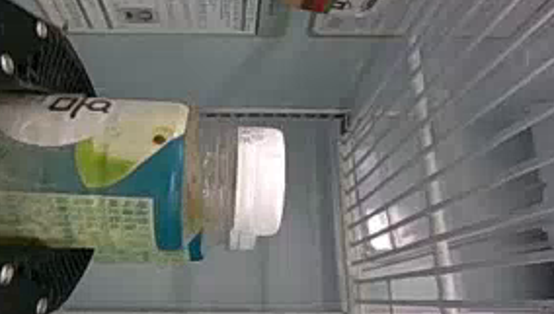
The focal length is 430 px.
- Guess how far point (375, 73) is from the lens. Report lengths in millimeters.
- Its depth is about 353 mm.
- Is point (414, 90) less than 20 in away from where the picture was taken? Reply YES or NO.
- YES
